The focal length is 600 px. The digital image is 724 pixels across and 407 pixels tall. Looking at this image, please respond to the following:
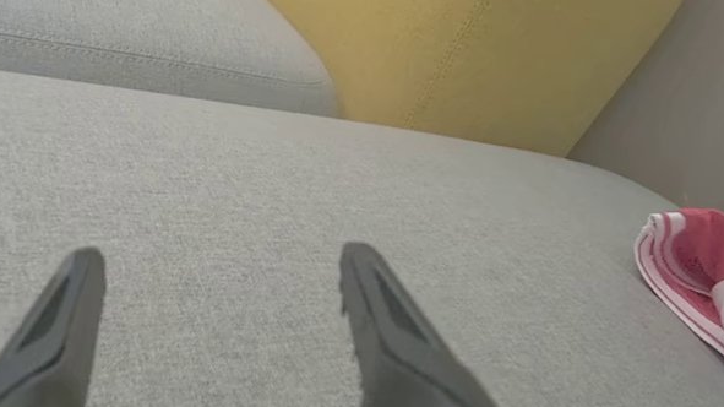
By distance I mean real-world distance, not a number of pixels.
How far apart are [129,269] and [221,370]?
0.051m

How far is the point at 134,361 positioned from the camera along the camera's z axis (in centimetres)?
17.4

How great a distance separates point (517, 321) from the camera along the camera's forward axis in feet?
0.970

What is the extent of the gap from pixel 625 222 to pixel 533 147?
0.274 meters

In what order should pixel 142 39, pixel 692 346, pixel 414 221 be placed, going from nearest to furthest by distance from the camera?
pixel 414 221 < pixel 692 346 < pixel 142 39

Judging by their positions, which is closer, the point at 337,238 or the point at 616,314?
the point at 337,238

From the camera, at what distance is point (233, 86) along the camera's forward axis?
560 mm

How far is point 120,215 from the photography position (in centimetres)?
22.7

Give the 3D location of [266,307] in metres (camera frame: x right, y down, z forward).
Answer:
(-0.035, 0.039, 0.222)

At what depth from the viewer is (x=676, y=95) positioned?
796 millimetres

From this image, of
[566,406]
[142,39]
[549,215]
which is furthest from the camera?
[142,39]

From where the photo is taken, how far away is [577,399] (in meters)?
0.269

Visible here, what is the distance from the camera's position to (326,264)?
0.858 ft

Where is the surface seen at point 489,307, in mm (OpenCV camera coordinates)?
(56, 48, 294)

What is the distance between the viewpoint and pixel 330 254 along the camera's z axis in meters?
0.269

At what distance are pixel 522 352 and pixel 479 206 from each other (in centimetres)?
13.4

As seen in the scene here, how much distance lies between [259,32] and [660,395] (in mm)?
479

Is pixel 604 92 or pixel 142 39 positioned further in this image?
pixel 604 92

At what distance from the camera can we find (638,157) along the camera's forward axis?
821 millimetres

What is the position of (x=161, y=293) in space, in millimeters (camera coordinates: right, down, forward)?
(-70, 32, 202)

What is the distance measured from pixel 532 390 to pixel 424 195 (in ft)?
0.465

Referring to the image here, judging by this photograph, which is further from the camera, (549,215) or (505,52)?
(505,52)

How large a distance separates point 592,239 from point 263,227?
0.258 meters
